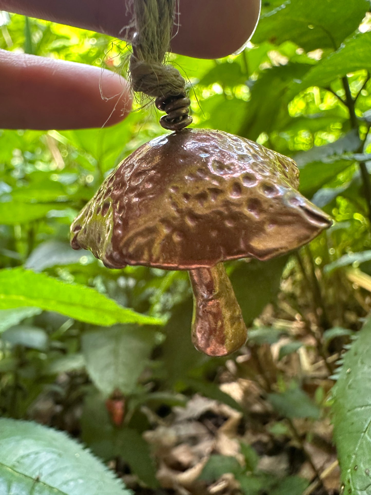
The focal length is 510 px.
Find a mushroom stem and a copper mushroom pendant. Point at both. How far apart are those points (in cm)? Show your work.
Mushroom stem: pixel (215, 312), depth ≈ 9.2 cm
Copper mushroom pendant: pixel (199, 220), depth ≈ 8.1 cm
Offset across the image ≈ 1.6 cm
Depth offset = 9.2 - 8.1 = 1.1 cm
Distance = sqrt(offset across the image^2 + depth offset^2) = sqrt(1.6^2 + 1.1^2) = 1.9 cm
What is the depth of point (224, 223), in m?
0.080
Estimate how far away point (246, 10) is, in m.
0.096
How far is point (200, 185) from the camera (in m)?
0.082
